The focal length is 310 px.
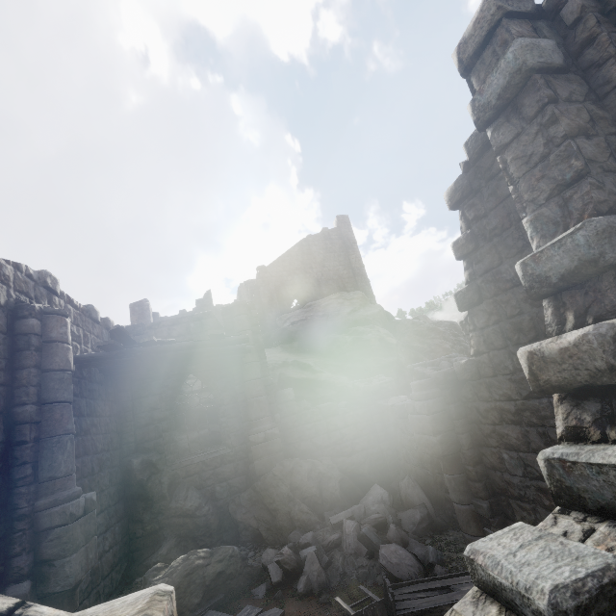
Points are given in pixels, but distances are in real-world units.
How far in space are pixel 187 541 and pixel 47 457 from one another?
230 inches

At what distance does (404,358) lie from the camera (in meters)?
17.7

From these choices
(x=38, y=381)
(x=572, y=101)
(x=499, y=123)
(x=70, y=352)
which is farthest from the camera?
(x=70, y=352)

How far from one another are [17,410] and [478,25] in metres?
9.29

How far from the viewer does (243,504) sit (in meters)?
9.91

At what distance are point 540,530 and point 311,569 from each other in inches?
238

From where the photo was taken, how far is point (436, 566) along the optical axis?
6.36 m

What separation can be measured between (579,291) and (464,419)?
4892mm

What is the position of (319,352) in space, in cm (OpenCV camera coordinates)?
(68, 275, 1889)

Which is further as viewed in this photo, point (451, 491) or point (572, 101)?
point (451, 491)

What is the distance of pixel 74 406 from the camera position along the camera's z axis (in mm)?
7527

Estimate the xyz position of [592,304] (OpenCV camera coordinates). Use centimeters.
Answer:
(268, -3, 290)

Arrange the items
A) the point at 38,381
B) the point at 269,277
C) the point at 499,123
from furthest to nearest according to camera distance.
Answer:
the point at 269,277 → the point at 38,381 → the point at 499,123

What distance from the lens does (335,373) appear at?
16.6m

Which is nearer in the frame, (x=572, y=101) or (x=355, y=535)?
(x=572, y=101)

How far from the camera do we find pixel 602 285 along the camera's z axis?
2830mm

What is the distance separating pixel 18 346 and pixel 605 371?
8483mm

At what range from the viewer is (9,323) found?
18.9 feet

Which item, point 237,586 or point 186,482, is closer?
point 237,586

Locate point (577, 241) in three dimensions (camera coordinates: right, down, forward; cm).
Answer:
(254, -63, 291)

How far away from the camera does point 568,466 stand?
2611 mm

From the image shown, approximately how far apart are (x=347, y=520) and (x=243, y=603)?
283cm

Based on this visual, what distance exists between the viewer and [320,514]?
9.19 m
